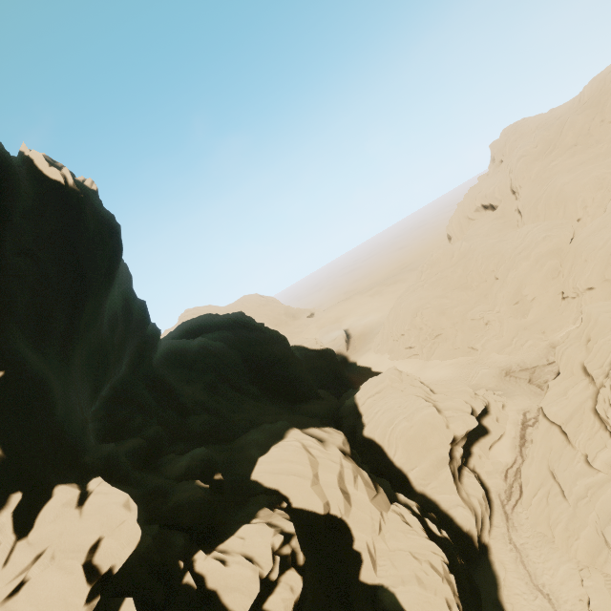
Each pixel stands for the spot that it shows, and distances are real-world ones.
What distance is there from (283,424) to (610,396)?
2228cm

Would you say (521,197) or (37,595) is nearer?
(37,595)

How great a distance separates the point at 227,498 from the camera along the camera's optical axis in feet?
53.6

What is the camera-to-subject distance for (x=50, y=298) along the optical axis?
15.3 metres

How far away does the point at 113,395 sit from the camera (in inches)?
862

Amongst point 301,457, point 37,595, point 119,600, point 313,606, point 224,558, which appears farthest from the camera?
point 301,457

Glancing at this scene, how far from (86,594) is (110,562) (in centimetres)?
94

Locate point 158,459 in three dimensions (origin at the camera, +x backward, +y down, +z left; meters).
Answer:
(-17.84, 9.01, 8.62)

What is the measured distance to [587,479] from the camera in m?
21.3

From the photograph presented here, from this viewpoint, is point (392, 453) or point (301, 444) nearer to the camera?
point (301, 444)

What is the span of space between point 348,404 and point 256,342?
1503 cm

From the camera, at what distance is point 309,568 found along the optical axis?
15414mm

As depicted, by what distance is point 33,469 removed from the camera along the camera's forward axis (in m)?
11.1

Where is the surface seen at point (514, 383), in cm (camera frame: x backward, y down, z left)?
(-3947, 1005, -2695)

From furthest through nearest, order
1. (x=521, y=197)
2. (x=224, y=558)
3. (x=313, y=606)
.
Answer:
(x=521, y=197) > (x=313, y=606) > (x=224, y=558)

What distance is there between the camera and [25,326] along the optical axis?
1383 cm

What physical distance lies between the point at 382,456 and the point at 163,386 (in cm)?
2092

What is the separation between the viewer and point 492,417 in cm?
3284

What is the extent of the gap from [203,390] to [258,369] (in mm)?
11890

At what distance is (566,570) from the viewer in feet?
69.5

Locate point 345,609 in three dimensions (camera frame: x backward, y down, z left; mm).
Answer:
(-15117, 15046, -1961)

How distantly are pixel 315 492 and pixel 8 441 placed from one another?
14.5 metres
